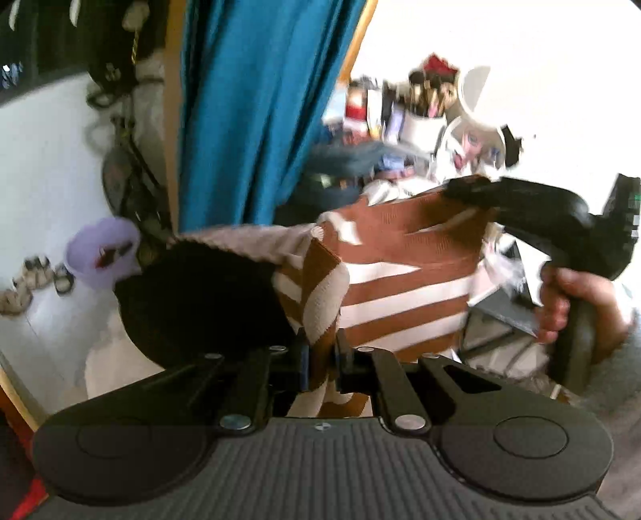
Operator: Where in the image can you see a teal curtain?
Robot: (256, 112)
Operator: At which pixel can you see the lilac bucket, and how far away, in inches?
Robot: (102, 256), 51.0 inches
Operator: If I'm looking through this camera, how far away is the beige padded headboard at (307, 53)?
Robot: Can't see any beige padded headboard.
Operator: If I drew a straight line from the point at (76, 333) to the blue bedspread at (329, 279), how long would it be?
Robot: No blue bedspread in view.
